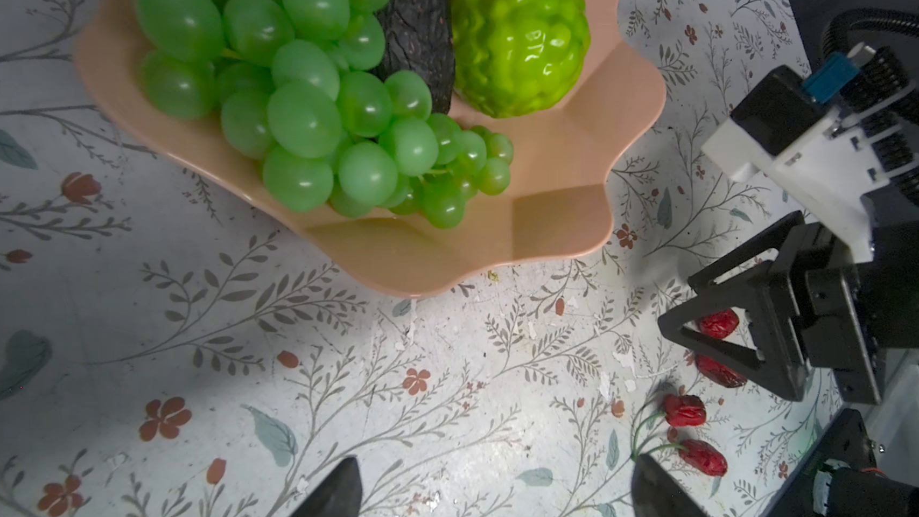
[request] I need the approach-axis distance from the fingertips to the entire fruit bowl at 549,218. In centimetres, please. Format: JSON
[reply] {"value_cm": 11.5}
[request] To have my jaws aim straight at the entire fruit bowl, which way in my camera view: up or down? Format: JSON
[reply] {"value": "up"}
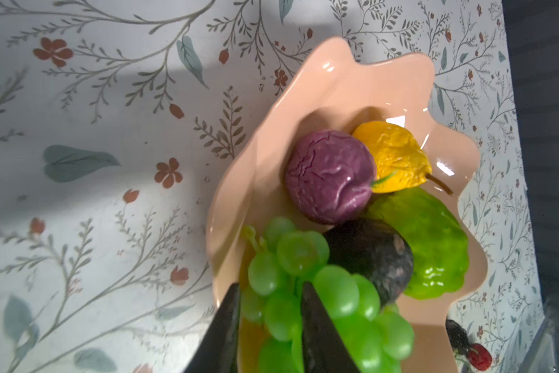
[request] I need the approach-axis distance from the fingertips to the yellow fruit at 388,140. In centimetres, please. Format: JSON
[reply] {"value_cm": 9.6}
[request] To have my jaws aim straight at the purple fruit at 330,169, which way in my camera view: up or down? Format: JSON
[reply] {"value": "up"}
